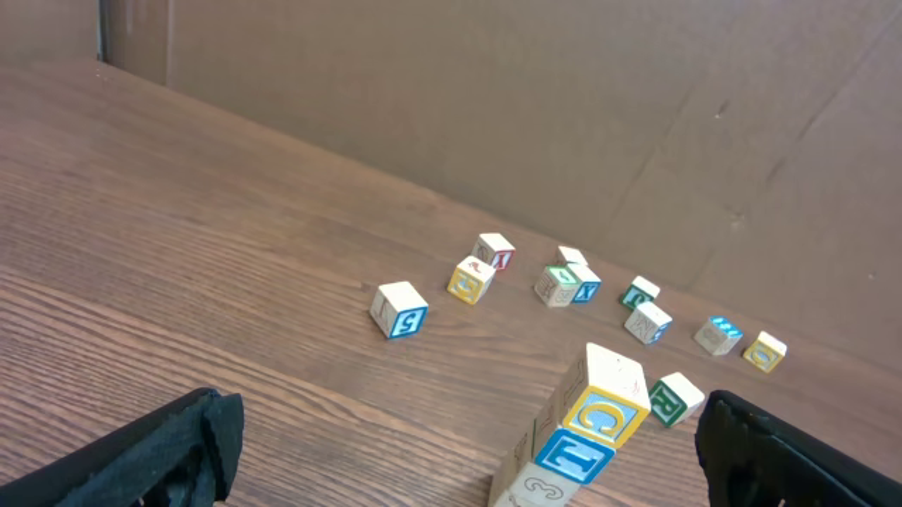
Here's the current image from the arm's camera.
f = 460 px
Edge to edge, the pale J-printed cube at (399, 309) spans 38 millimeters.
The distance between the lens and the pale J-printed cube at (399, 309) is 339 millimeters.
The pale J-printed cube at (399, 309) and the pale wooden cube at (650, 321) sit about 279 millimeters from each other.
